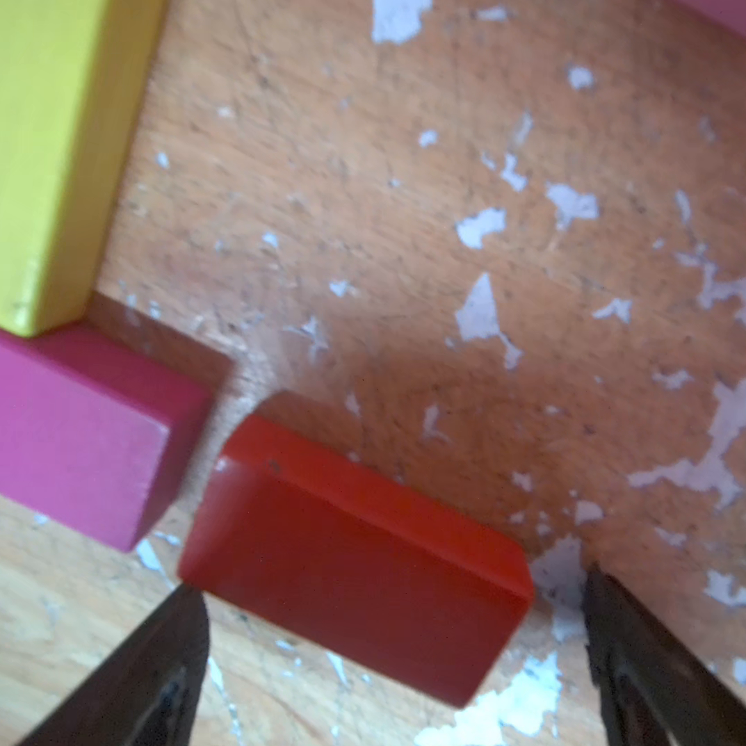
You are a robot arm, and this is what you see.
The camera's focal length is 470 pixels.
[request] Is the gap between the fingertips and the dark red block located at x=359, y=559 smaller than 0.01 metres?
(A) Yes (B) No
[reply] (B) No
[request] How distant is the magenta block located at x=12, y=399 from the gripper fingertips?
(A) 0.247 metres (B) 0.079 metres (C) 0.045 metres (D) 0.140 metres
[reply] (B) 0.079 metres
